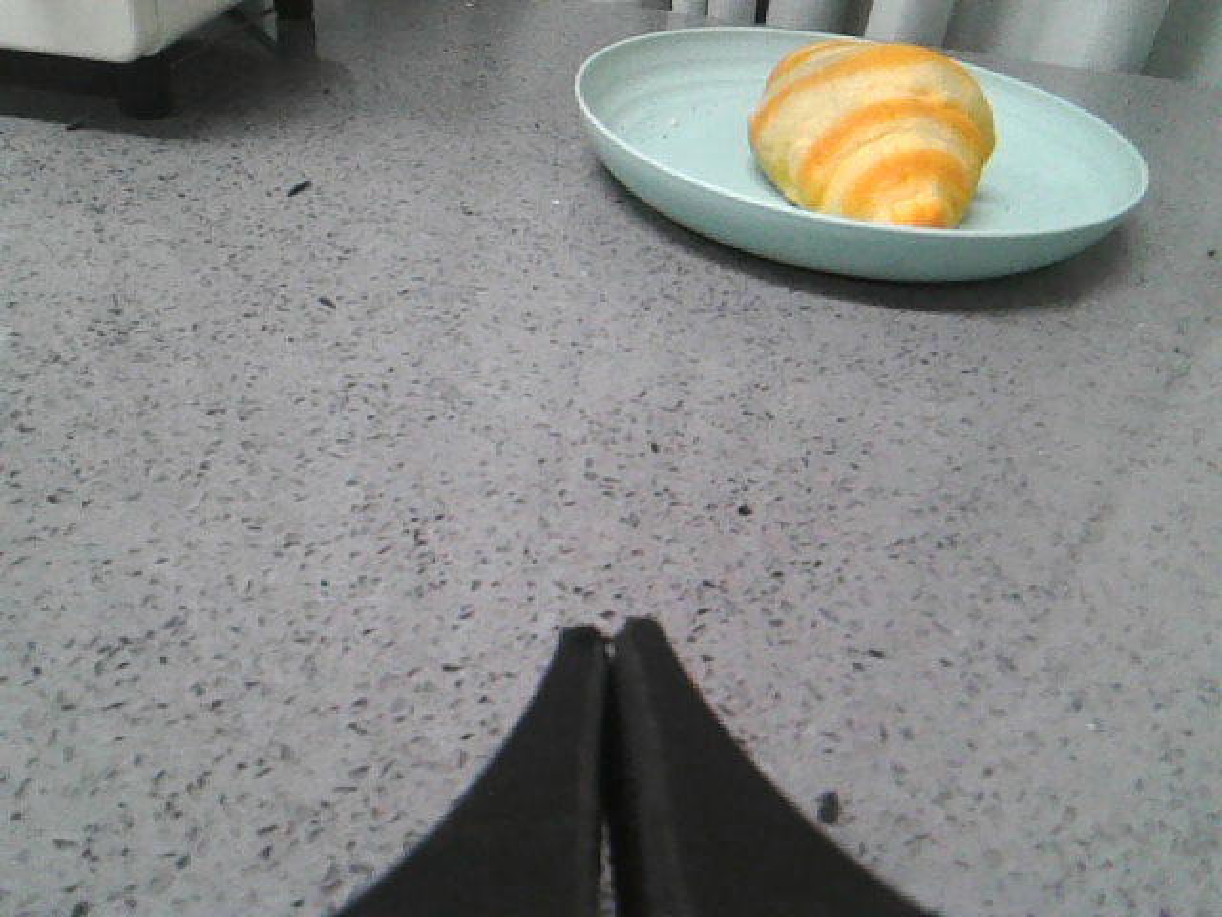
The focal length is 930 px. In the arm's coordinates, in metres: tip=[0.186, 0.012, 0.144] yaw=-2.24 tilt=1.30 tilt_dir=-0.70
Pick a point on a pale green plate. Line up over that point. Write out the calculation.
Pale green plate: at (669, 144)
Going straight down, the gripper lands at: (608, 858)
Gap right in the image ≈ 0.028 m
Gap up in the image ≈ 0.284 m
Image right, in the arm's axes = (cos(yaw), sin(yaw)) = (cos(-2.24), sin(-2.24)) = (-0.620, -0.784)
Image up, in the arm's axes = (-sin(yaw), cos(yaw)) = (0.784, -0.620)
Move = gap right * image right + gap up * image up = 0.028 * (-0.620, -0.784) + 0.284 * (0.784, -0.620) = (0.205, -0.198) m
Goal = tip + move = (0.186, 0.012) + (0.205, -0.198) = (0.391, -0.186) m
Length of the move = sqrt(0.205^2 + (-0.198)^2) = 0.285 m
Lined up before the move (within 0.02 m)? 0.285 >= 0.02, so no
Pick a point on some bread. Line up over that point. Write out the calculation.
Bread: at (875, 132)
Going straight down, the gripper lands at: (608, 858)
Gap right in the image ≈ 0.085 m
Gap up in the image ≈ 0.216 m
Image right, in the arm's axes = (cos(yaw), sin(yaw)) = (cos(-2.24), sin(-2.24)) = (-0.620, -0.784)
Image up, in the arm's axes = (-sin(yaw), cos(yaw)) = (0.784, -0.620)
Move = gap right * image right + gap up * image up = 0.085 * (-0.620, -0.784) + 0.216 * (0.784, -0.620) = (0.117, -0.201) m
Goal = tip + move = (0.186, 0.012) + (0.117, -0.201) = (0.303, -0.189) m
Length of the move = sqrt(0.117^2 + (-0.201)^2) = 0.233 m
Lined up before the move (within 0.02 m)? 0.233 >= 0.02, so no
